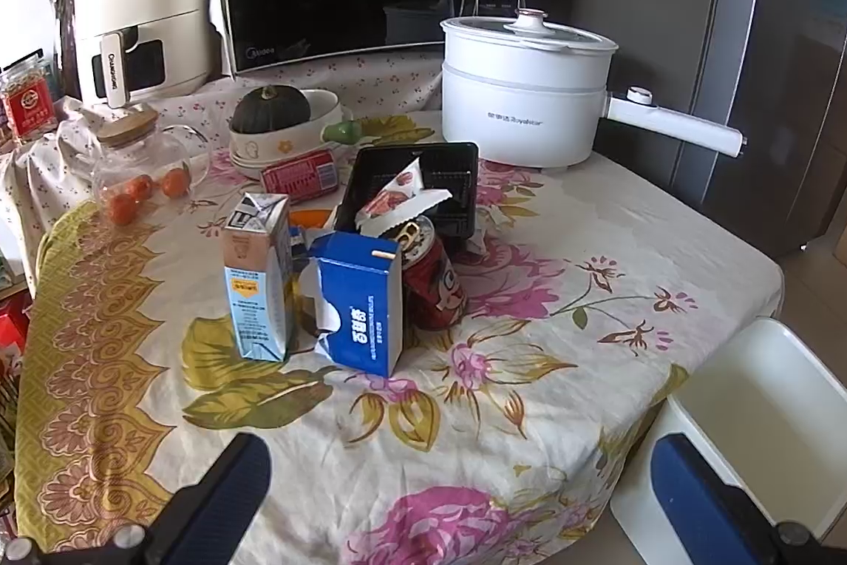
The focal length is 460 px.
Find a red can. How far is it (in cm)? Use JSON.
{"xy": [433, 274], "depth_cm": 30.6}
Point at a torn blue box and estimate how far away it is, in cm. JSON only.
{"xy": [361, 308], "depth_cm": 28.7}
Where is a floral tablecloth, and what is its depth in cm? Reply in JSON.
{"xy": [480, 437], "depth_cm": 28.7}
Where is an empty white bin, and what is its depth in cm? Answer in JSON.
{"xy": [768, 444], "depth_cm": 48.1}
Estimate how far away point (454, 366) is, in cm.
33.0
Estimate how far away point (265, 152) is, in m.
0.48
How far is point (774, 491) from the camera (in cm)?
47.3
